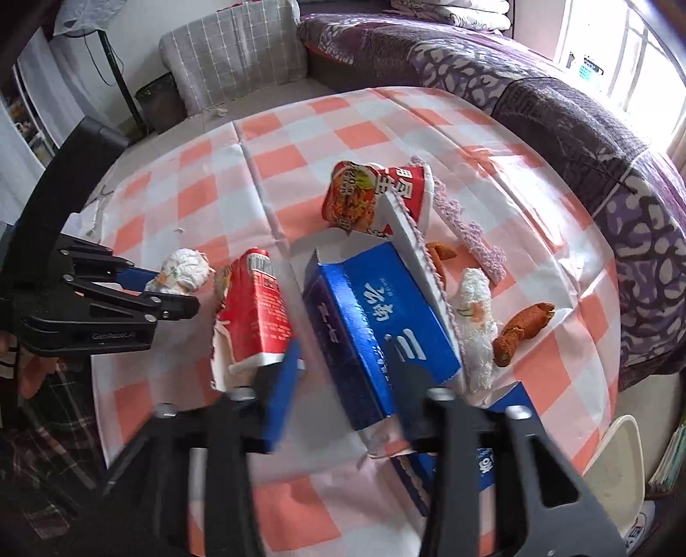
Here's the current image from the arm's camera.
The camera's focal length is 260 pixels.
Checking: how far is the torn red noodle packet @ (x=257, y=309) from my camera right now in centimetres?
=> Roughly 15.3 centimetres.
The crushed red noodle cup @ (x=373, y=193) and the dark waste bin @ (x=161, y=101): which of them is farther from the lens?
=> The dark waste bin.
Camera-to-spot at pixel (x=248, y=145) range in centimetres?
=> Roughly 31.5 centimetres.
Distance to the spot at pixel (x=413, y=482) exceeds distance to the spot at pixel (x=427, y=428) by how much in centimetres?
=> Roughly 6.4 centimetres.
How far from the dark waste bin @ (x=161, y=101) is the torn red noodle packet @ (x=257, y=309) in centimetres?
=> Roughly 136.3 centimetres.
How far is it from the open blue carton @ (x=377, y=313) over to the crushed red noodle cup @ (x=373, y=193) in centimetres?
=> Roughly 9.6 centimetres.
